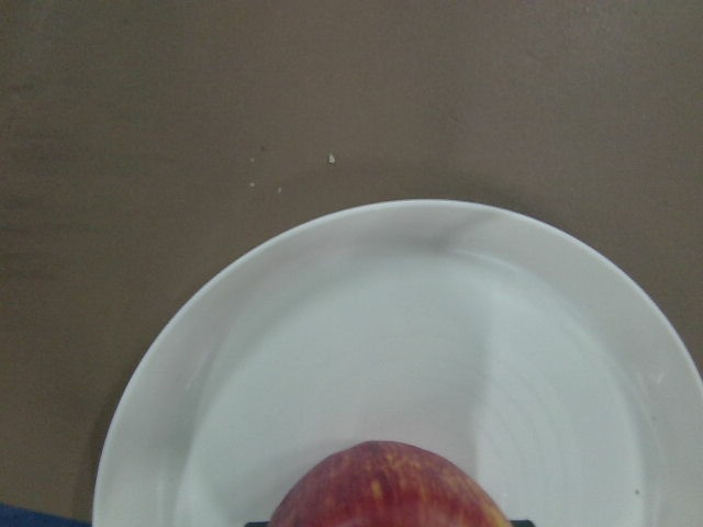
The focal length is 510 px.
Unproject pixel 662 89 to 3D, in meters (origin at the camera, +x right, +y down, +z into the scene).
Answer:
(0.120, -0.068, 0.195)

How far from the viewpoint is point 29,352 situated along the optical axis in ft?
0.579

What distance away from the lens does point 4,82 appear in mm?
175

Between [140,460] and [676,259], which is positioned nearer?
[140,460]

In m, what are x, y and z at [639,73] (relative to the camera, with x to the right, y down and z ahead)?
(0.111, -0.074, 0.195)

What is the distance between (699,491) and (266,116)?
0.202 meters

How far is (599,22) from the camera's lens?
19.3 cm

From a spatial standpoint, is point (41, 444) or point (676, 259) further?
point (676, 259)

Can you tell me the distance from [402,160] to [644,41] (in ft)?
0.345

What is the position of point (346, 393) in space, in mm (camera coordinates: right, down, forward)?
(-2, 45, 179)

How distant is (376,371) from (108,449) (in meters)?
0.091

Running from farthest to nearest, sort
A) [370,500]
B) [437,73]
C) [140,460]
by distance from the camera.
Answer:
[437,73] > [140,460] > [370,500]

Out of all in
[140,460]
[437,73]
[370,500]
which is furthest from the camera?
[437,73]

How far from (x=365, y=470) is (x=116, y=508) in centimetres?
8.3

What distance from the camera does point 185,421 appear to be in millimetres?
173

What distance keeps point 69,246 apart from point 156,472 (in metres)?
0.083

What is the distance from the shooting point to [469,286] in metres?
0.182

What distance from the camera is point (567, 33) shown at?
19.3 centimetres

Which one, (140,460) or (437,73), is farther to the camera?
(437,73)

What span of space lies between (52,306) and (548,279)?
17.4 centimetres

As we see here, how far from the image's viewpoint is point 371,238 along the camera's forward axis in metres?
0.174

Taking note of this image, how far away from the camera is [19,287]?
17.6 centimetres

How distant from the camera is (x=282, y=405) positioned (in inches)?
7.00
